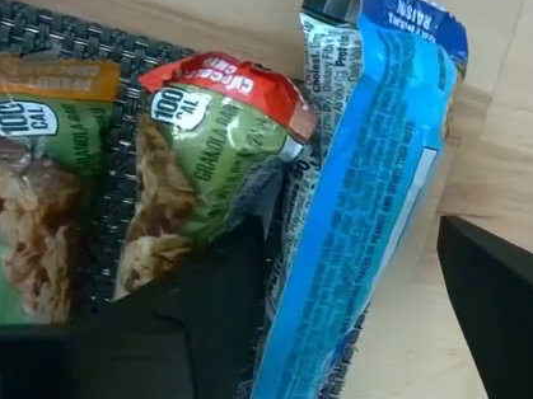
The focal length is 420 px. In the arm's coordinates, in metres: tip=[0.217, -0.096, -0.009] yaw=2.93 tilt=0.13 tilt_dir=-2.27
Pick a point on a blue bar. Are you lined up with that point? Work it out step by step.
Blue bar: at (382, 159)
Spot straight below the gripper: (361, 236)
Error right in the picture ≈ -0.001 m
Error up in the picture ≈ 0.027 m
Picture right, in the arm's axes = (cos(yaw), sin(yaw)) = (cos(2.93), sin(2.93)) = (-0.978, 0.210)
Picture up, in the arm's axes = (-sin(yaw), cos(yaw)) = (-0.210, -0.978)
Move = error right * picture right + error up * picture up = -0.001 * (-0.978, 0.210) + 0.027 * (-0.210, -0.978) = (-0.005, -0.027) m
New position = tip + move = (0.217, -0.096) + (-0.005, -0.027) = (0.212, -0.123) m
Distance to move = sqrt((-0.005)^2 + (-0.027)^2) = 0.027 m
Lined up (within 0.02 m)? 0.027 >= 0.02, so no
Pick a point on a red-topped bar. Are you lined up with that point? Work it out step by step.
Red-topped bar: at (204, 120)
Spot straight below the gripper: (361, 236)
Error right in the picture ≈ -0.033 m
Error up in the picture ≈ 0.035 m
Picture right, in the arm's axes = (cos(yaw), sin(yaw)) = (cos(2.93), sin(2.93)) = (-0.978, 0.210)
Picture up, in the arm's axes = (-sin(yaw), cos(yaw)) = (-0.210, -0.978)
Move = error right * picture right + error up * picture up = -0.033 * (-0.978, 0.210) + 0.035 * (-0.210, -0.978) = (0.025, -0.041) m
New position = tip + move = (0.217, -0.096) + (0.025, -0.041) = (0.242, -0.137) m
Distance to move = sqrt(0.025^2 + (-0.041)^2) = 0.048 m
Lined up (within 0.02 m)? 0.048 >= 0.02, so no
